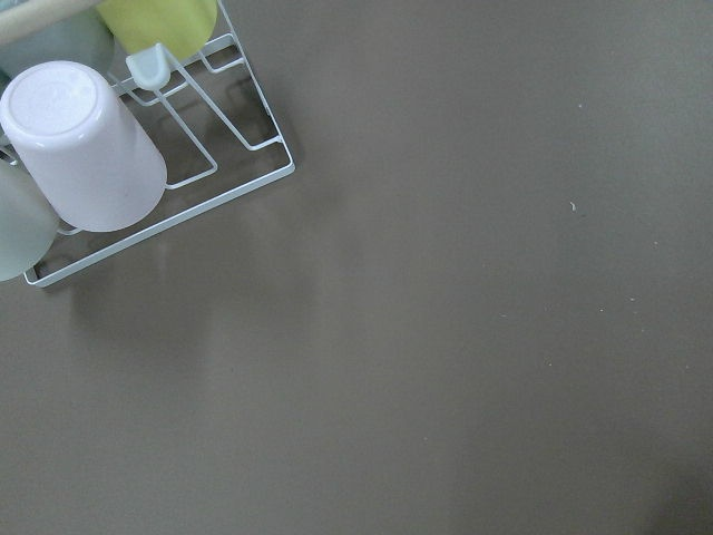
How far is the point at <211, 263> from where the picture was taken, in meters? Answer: Around 0.414 meters.
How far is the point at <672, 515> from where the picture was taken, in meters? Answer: Around 0.370 meters.
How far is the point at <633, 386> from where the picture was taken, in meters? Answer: Around 0.387 meters.
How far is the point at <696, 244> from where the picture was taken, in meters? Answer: Around 0.405 meters.
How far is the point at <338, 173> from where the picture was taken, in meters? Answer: Around 0.424 meters.
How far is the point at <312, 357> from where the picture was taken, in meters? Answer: Around 0.398 meters.
